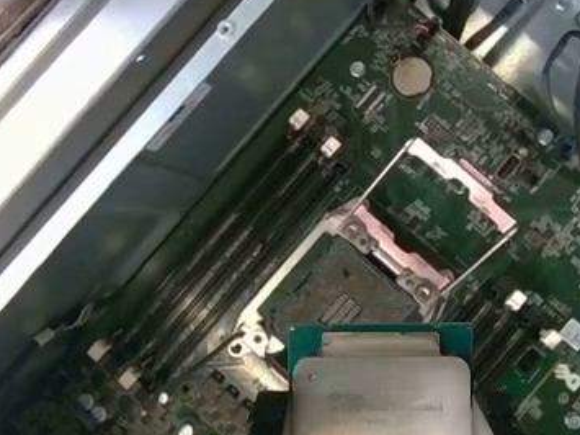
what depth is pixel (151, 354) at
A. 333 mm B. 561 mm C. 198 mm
A
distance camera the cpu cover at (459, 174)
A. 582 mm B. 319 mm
B
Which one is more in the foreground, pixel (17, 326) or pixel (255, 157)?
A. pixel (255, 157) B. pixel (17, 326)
B
